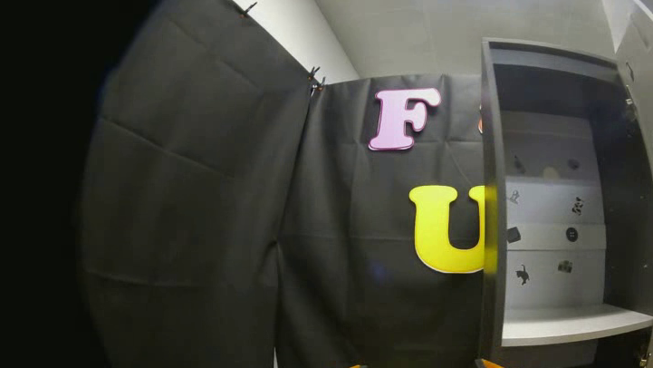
Out of the cabinet at (559, 196) and the surface at (359, 53), closest to the camera is the cabinet at (559, 196).
The direct distance between the surface at (534, 93) and the cabinet at (559, 196) works out to 32 cm.
By my estimate, the surface at (503, 62) is 48 cm from the camera.
The surface at (534, 93) lies at roughly 55 cm from the camera.
